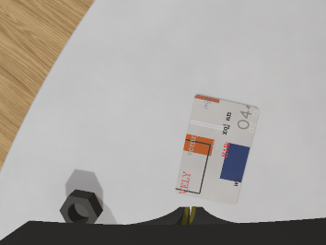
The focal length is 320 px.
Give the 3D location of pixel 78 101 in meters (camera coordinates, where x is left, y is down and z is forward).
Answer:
(0.073, -0.018, 0.276)

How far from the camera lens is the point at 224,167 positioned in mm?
266

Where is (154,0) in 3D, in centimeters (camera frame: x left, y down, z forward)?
(1.0, -10.0, 25.6)

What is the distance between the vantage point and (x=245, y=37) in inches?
9.84

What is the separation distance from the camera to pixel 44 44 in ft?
3.559

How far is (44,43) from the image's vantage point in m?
1.084

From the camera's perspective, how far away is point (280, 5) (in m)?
0.242

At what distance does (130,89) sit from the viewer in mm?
269

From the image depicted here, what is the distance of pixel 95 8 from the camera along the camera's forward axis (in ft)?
0.863

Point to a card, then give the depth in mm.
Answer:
(215, 149), 265 mm

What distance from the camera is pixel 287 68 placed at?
24.9 cm

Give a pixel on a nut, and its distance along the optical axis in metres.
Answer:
(86,201), 0.270 metres
